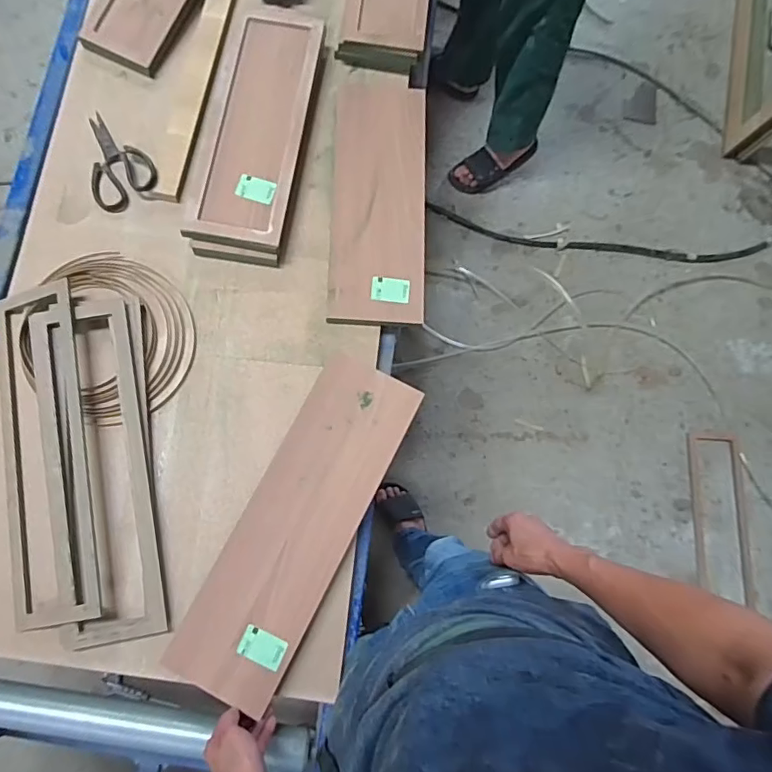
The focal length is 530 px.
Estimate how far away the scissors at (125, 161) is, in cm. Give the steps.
Edges: (100, 114), (100, 208)
Real size across the line of sight ≈ 15.9 cm
Size in the image = 208 - 114 = 94 px
Depth = focal length * real size / size in the image = 530 * 15.9 / 94 = 89.6 cm
